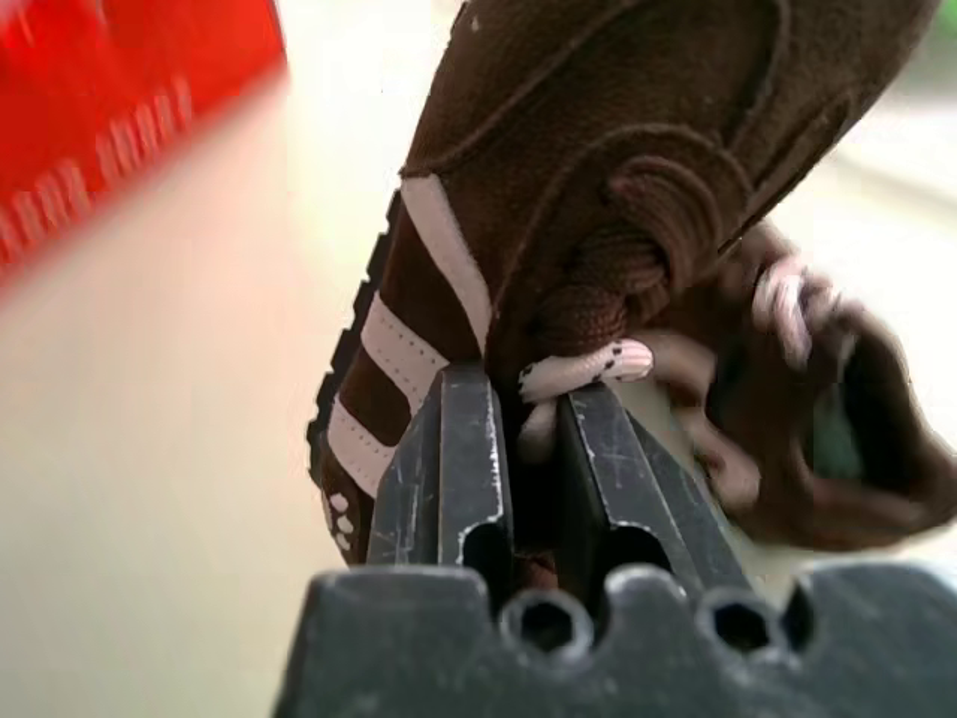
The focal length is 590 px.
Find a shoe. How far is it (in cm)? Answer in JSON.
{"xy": [603, 142], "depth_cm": 7.0}
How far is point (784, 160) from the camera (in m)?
0.076
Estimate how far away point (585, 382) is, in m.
0.080
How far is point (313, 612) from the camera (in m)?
0.048
